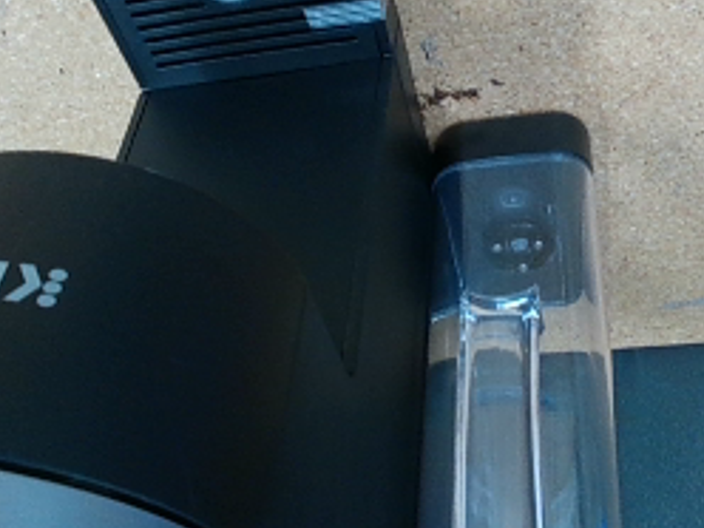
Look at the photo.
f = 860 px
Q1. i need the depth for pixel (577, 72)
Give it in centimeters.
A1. Approx. 40.6 centimeters.

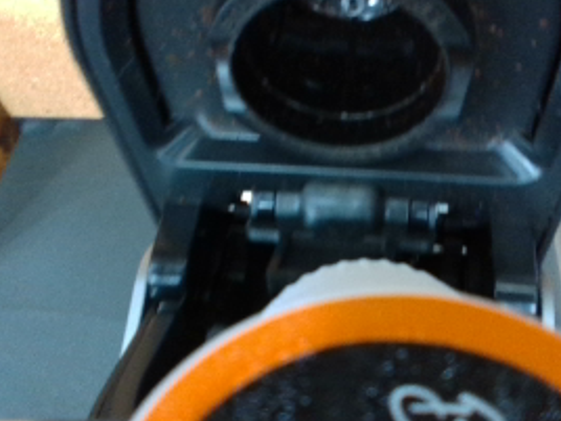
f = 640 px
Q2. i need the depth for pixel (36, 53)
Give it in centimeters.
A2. Approx. 54.6 centimeters.

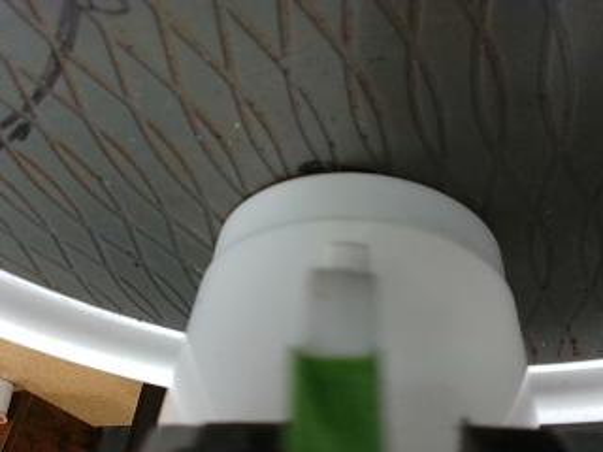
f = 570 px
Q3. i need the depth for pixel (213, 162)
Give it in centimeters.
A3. Approx. 11.2 centimeters.

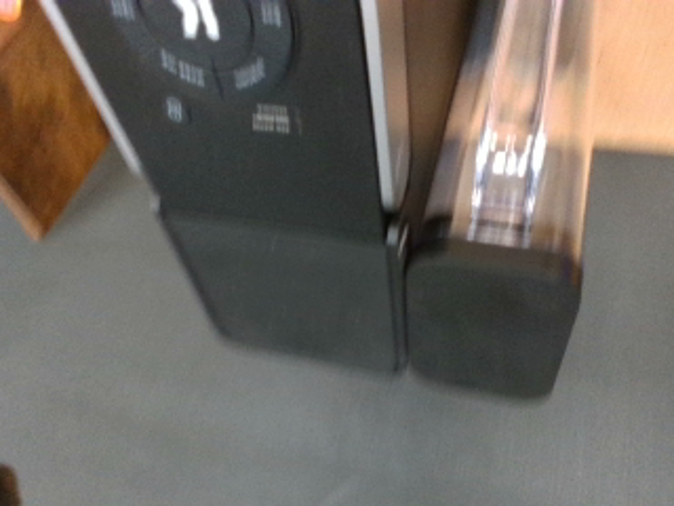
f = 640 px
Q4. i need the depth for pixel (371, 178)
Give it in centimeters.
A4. Approx. 24.8 centimeters.

